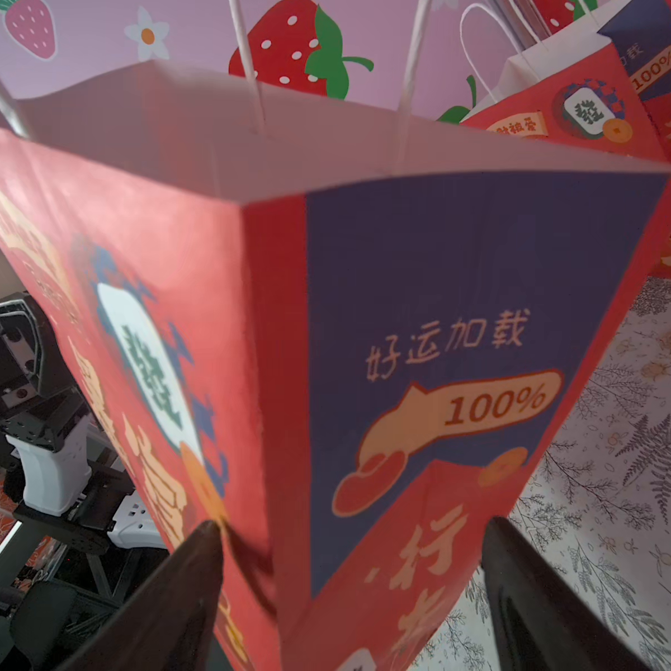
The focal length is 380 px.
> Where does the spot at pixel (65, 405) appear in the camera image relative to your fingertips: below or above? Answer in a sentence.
The spot at pixel (65, 405) appears above the fingertips in the camera image.
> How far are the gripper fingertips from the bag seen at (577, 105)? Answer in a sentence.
Measured from the fingertips, the bag seen at (577, 105) is 41.7 cm away.
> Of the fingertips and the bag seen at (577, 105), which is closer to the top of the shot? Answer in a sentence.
The bag seen at (577, 105) is nearer the top of the shot than the fingertips.
